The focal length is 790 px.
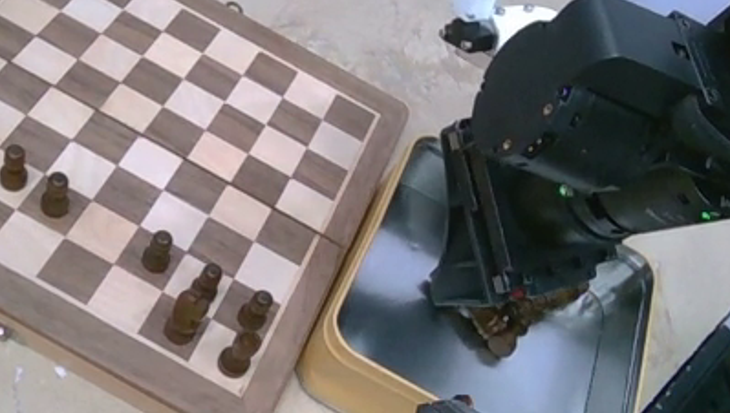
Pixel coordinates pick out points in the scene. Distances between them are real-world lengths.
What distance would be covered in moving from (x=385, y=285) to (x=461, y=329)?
0.057 metres

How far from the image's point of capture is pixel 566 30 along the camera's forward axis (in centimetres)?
30.8

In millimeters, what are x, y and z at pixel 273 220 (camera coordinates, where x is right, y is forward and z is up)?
(-56, 473, -9)

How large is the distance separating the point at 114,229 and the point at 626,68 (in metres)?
0.269

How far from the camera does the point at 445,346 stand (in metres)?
0.502

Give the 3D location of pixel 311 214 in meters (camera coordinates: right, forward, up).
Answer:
(-0.034, 0.487, -0.006)

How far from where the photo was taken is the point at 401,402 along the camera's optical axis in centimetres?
42.0

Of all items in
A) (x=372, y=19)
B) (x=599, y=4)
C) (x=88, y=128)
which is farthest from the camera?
(x=372, y=19)

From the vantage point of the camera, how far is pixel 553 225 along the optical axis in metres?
0.415

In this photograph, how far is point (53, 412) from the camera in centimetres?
37.8

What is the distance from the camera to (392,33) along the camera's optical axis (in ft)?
2.175

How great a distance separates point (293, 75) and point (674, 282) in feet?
1.072

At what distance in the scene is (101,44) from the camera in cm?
49.7

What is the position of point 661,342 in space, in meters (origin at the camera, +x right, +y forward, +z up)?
(0.206, 0.587, -0.098)

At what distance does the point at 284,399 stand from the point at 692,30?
26.6 centimetres

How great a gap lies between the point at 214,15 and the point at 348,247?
7.79 inches

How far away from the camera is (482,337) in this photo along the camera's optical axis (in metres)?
0.516

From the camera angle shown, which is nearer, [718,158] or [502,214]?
[718,158]

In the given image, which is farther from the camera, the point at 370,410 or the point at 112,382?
the point at 370,410

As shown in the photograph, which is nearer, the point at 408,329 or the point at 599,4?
the point at 599,4

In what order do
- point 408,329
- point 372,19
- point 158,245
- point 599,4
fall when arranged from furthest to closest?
point 372,19 > point 408,329 > point 158,245 > point 599,4

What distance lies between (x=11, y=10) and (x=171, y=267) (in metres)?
0.205

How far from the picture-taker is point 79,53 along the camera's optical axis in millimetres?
485
